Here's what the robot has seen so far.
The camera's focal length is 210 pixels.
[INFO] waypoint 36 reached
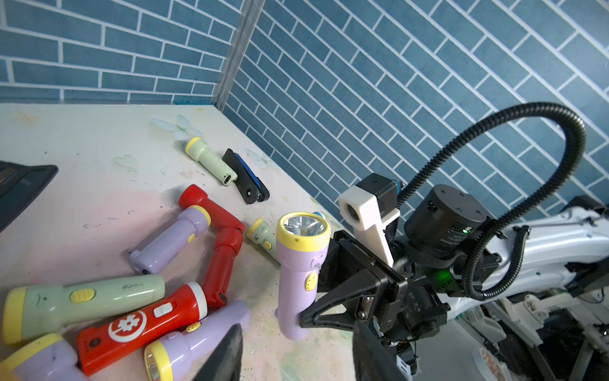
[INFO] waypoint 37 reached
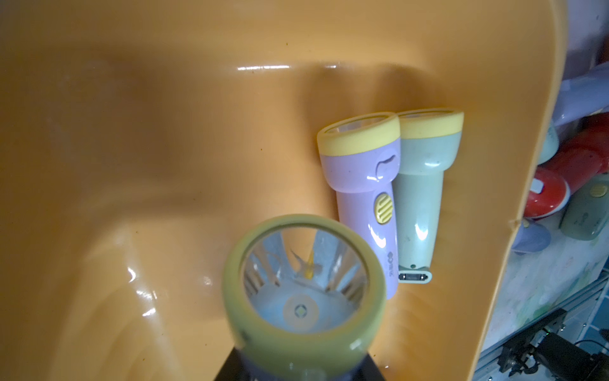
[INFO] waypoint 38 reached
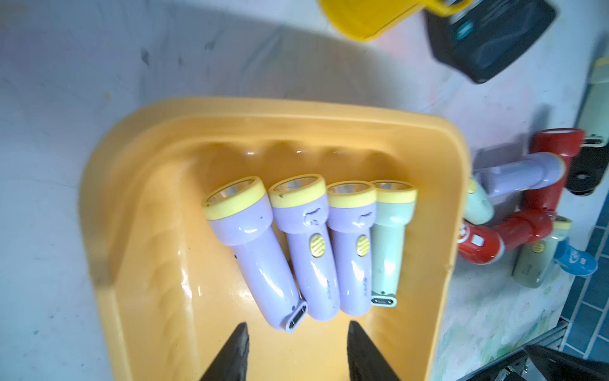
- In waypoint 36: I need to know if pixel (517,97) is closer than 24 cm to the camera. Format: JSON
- {"answer": false}
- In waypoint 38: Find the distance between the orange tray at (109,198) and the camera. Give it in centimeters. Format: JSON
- {"answer_cm": 9.4}
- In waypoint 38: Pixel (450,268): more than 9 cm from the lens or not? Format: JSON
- {"answer": true}
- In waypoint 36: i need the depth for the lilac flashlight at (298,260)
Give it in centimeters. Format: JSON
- {"answer_cm": 17.8}
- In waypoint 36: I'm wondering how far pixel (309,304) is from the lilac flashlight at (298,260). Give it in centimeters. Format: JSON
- {"answer_cm": 5.6}
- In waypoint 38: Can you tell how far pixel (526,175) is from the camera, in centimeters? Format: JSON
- {"answer_cm": 27.1}
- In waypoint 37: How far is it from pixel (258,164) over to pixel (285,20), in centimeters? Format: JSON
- {"answer_cm": 7.4}
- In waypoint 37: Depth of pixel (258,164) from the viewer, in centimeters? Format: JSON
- {"answer_cm": 13.4}
